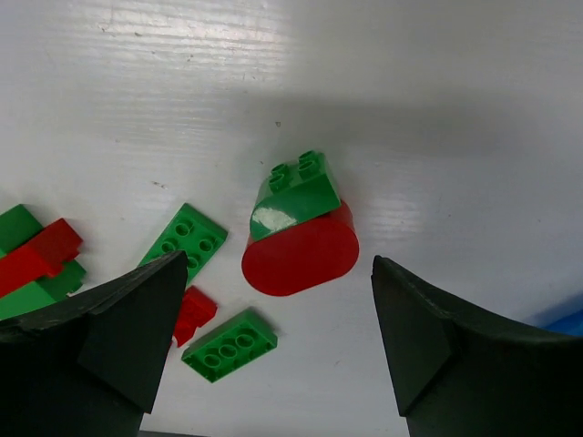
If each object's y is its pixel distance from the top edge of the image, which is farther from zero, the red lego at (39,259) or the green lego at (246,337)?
The green lego
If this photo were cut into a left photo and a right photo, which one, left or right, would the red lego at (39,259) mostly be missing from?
Right
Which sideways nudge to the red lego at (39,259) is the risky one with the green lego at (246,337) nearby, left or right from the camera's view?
Right
